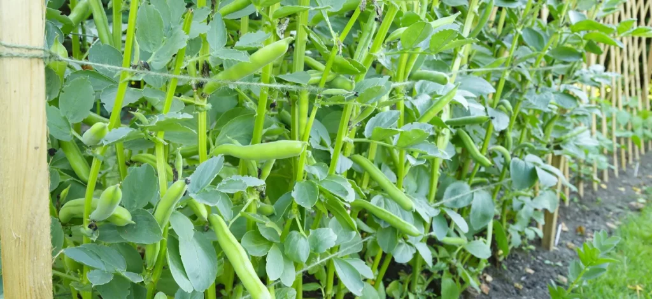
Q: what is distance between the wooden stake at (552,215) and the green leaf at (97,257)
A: 134.8 centimeters
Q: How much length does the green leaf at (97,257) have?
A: 8.5 centimeters
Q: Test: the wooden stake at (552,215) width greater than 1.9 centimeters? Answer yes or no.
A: yes
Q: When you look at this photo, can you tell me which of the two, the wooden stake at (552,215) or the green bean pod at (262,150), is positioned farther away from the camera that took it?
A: the wooden stake
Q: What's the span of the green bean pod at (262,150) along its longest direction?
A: 13.0 centimeters
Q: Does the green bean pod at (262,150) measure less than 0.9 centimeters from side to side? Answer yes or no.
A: no
